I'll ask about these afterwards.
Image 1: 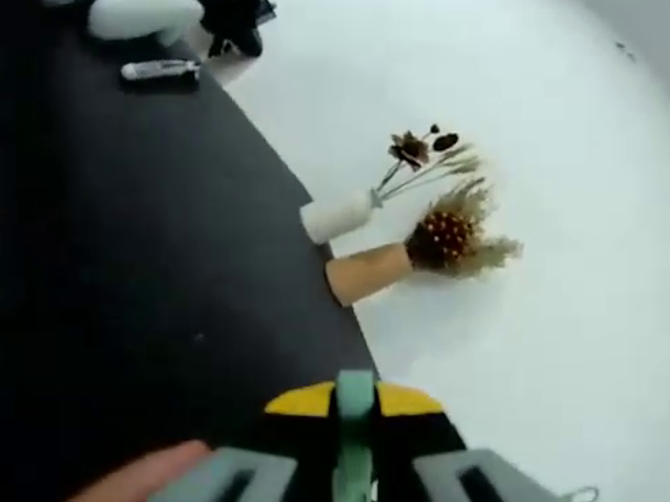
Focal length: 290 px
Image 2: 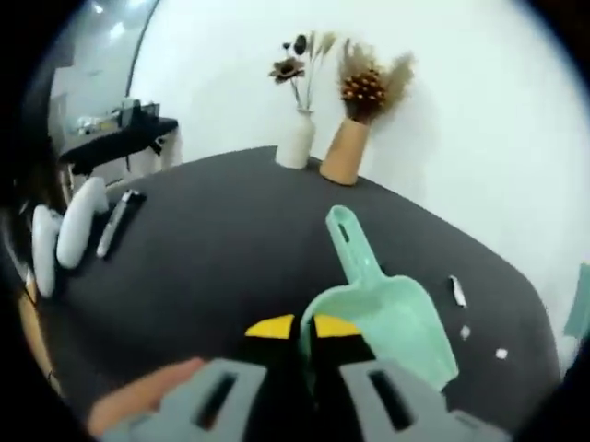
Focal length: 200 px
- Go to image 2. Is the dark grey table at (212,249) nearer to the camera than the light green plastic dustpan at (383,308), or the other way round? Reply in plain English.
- Of the light green plastic dustpan at (383,308) and the dark grey table at (212,249), the one in front from the camera's view is the light green plastic dustpan.
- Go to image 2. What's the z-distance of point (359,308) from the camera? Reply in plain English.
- The camera is separated from point (359,308) by 12.9 cm.
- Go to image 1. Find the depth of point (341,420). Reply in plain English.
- Point (341,420) sits 9.2 cm from the camera.
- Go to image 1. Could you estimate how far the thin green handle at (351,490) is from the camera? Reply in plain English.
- Along the camera's viewing axis, the thin green handle at (351,490) is 9.6 cm out.
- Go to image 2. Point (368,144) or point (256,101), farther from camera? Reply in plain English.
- Between point (368,144) and point (256,101), the more distant from the lens is point (256,101).
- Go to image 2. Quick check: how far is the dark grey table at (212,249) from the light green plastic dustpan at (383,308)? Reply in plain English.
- From the dark grey table at (212,249) to the light green plastic dustpan at (383,308) it is 15.8 cm.
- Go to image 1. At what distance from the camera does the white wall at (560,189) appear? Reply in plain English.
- The white wall at (560,189) lies at roughly 53.1 cm from the camera.
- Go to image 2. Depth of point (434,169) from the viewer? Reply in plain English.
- The depth of point (434,169) is 41.6 cm.
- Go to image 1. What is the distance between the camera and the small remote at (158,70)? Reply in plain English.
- The small remote at (158,70) lies at roughly 14.6 cm from the camera.
